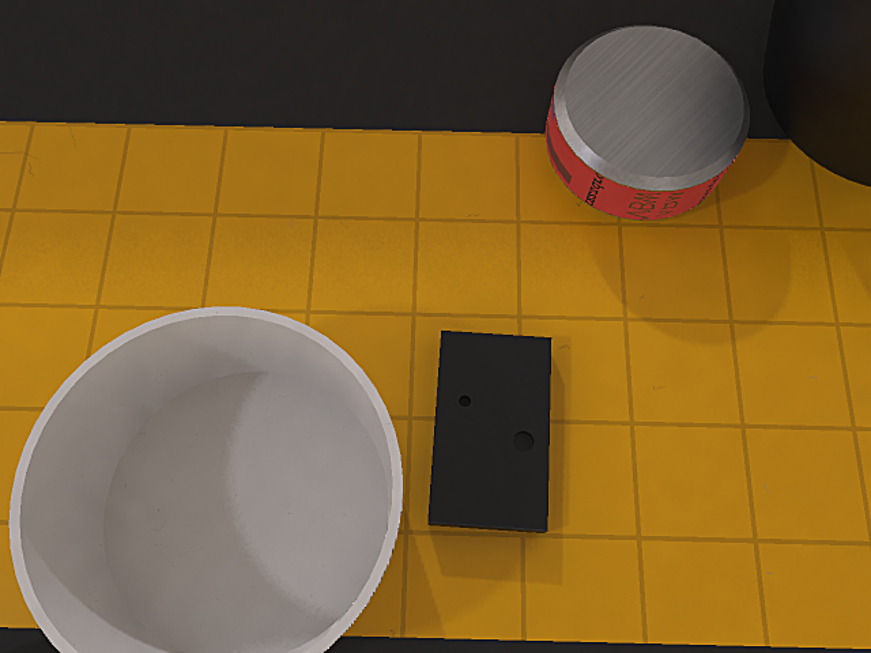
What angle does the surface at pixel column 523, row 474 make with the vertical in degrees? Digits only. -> 90
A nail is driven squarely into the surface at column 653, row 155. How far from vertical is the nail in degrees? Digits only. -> 0
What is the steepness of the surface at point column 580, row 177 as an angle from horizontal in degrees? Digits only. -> 90
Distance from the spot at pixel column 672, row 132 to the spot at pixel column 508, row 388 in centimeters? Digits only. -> 12.9
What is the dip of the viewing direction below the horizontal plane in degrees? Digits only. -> 70
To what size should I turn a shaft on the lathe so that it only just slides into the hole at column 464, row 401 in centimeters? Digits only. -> 0.5
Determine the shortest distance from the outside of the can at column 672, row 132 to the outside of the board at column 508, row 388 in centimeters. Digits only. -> 6.7
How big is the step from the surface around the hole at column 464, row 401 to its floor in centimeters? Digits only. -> 0.6
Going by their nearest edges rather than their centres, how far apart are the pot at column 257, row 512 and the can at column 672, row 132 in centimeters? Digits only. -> 13.3
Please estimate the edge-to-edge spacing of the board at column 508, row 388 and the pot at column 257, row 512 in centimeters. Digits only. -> 1.2
